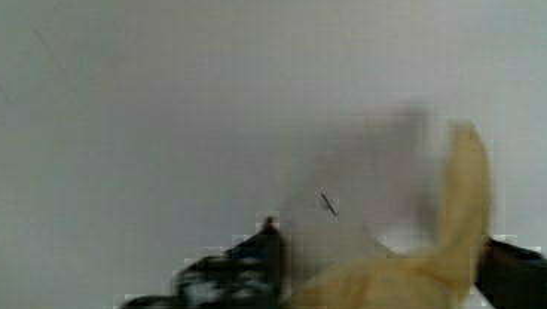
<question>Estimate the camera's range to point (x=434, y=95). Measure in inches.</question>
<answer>6.3 in</answer>
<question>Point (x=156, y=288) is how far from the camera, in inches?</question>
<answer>6.2 in</answer>
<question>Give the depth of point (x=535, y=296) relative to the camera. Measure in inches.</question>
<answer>4.9 in</answer>
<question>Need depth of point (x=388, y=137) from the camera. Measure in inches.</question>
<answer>6.5 in</answer>
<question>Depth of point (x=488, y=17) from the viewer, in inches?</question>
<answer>6.1 in</answer>
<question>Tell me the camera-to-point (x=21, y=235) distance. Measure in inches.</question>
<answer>6.3 in</answer>
